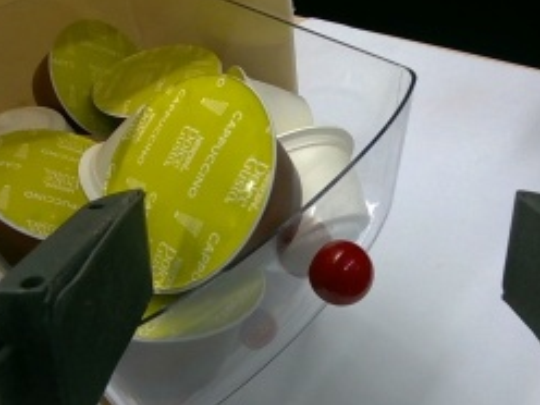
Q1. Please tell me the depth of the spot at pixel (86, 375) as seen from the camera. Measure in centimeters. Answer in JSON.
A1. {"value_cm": 7.2}

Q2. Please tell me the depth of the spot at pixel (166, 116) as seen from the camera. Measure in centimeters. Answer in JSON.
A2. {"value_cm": 13.0}

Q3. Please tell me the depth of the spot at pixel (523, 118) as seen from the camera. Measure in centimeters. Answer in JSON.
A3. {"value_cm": 37.9}

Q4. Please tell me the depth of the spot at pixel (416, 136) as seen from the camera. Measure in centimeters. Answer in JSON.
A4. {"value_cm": 37.9}

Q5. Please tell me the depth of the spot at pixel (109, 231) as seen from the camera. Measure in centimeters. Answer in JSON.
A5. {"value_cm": 8.0}

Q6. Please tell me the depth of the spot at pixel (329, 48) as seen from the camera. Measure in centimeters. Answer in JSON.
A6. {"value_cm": 17.5}

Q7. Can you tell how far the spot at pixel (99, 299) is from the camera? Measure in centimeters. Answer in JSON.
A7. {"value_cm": 7.6}

